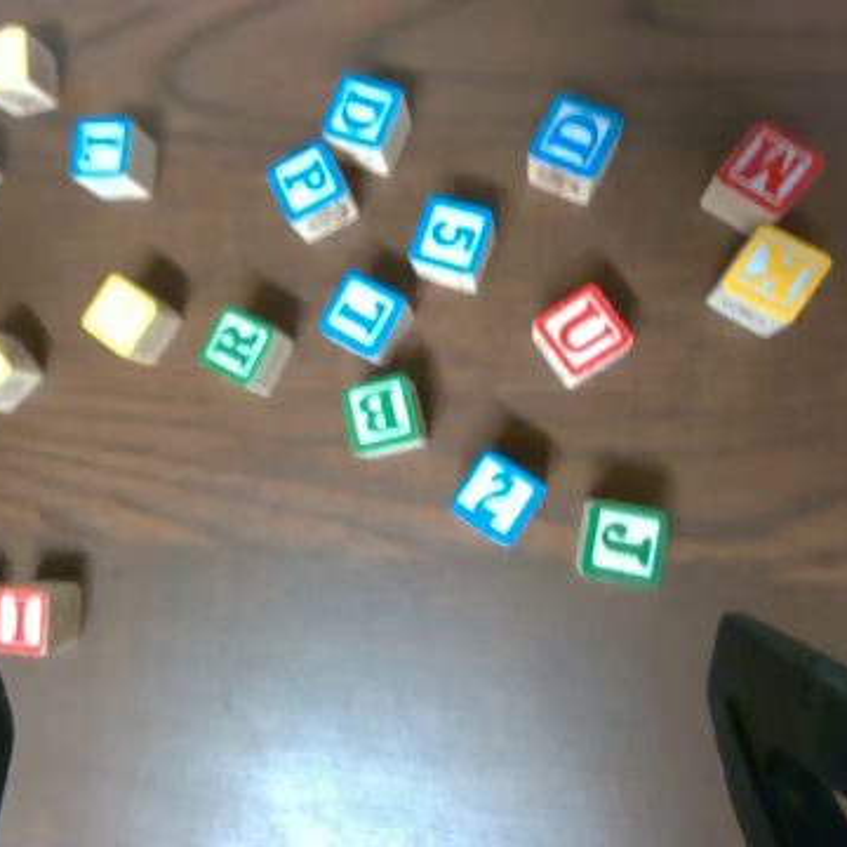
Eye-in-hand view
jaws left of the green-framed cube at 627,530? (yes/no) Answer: yes
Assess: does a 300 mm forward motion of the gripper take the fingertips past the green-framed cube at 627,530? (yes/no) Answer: yes
